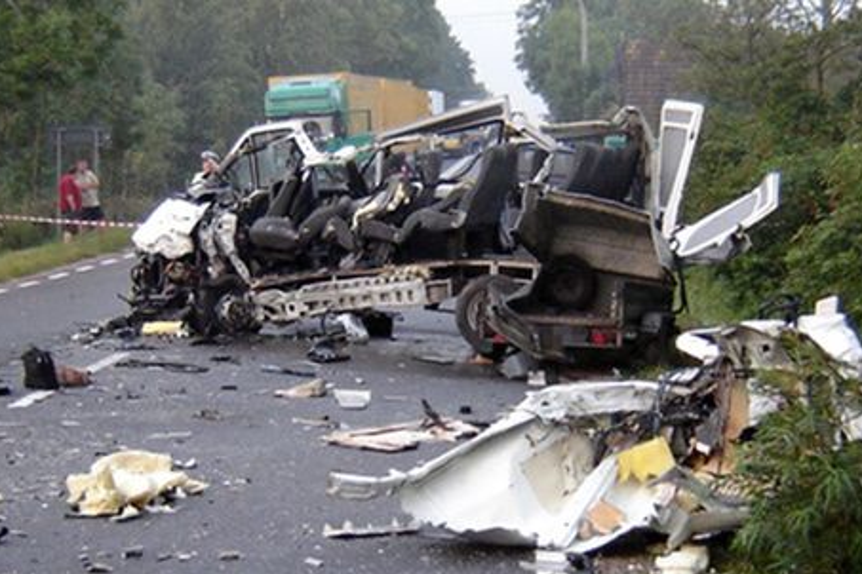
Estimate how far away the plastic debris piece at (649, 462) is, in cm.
768.4
